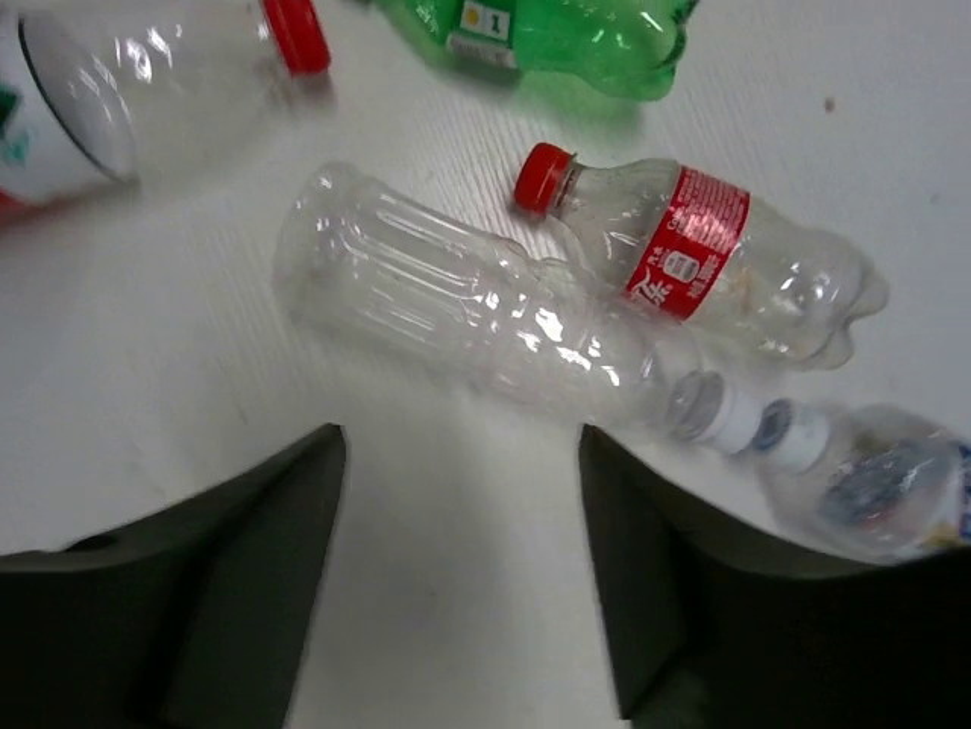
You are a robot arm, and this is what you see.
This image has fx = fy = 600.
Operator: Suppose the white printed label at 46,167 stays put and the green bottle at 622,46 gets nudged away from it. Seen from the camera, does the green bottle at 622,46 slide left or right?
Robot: right
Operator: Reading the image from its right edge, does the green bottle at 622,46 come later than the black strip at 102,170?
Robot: no
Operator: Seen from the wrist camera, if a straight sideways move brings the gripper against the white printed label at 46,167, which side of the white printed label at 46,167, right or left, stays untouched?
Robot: left
